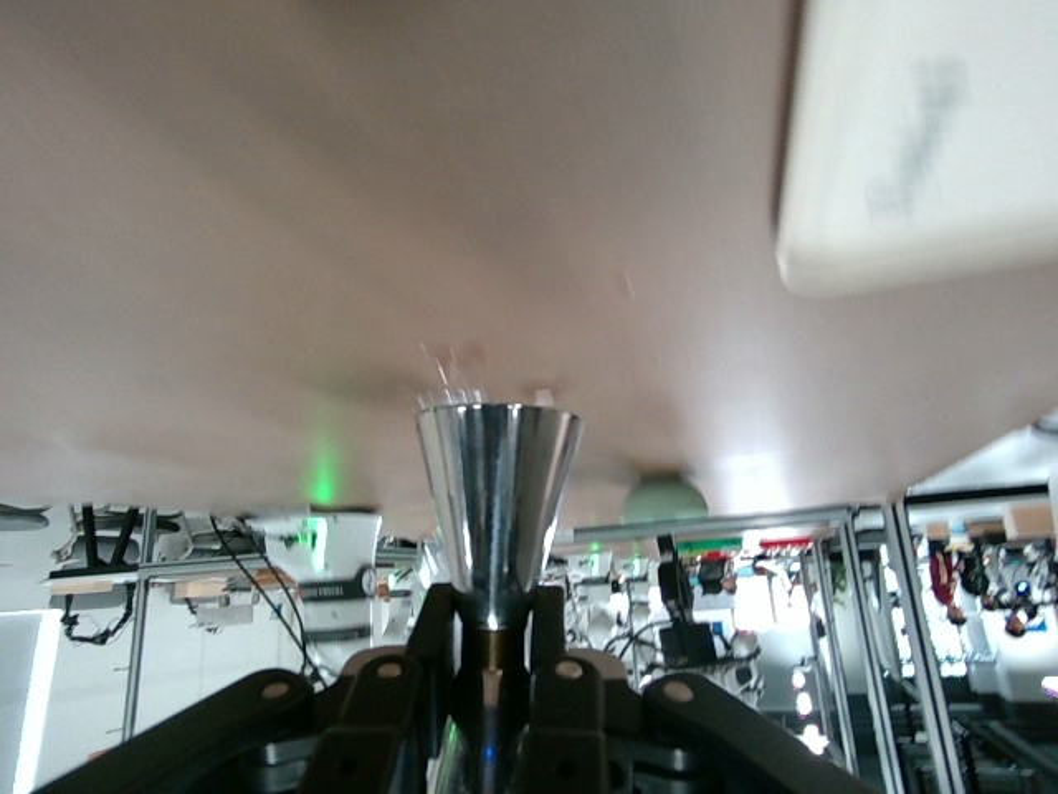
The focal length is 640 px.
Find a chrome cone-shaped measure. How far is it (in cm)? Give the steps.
Pixel: (498, 459)
Opposite edges: (500, 404), (500, 627)
Size in pixels = 627 − 404 = 223 px
Physical size ≈ 5.0 cm
Depth = focal length × physical size / size in pixels = 640 × 5.0 / 223 = 14.3 cm
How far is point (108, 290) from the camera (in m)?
0.29
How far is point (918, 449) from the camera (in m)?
0.85
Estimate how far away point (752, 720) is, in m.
0.10
